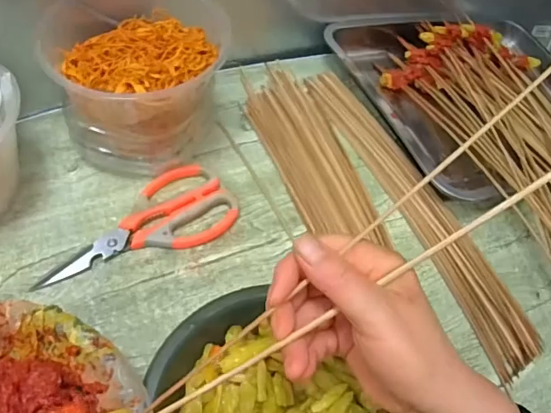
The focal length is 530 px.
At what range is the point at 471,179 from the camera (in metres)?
0.599

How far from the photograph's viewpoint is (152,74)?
44.1 centimetres

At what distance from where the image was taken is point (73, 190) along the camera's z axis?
50.2 centimetres

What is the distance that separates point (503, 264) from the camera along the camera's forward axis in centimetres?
53.7

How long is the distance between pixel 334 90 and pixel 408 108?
108 mm

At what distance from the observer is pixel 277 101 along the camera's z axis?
0.609 m

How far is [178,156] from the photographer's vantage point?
1.741ft

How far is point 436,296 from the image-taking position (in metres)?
0.491

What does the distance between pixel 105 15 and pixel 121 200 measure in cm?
20.7

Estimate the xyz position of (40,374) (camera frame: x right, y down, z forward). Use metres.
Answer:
(-0.171, 0.120, 0.341)

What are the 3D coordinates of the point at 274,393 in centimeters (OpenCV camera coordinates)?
(0.2, 13.8, 37.3)

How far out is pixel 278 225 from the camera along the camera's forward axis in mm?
510

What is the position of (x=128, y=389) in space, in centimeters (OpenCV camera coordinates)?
(-9.7, 12.3, 32.6)

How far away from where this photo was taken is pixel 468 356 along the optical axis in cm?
46.6
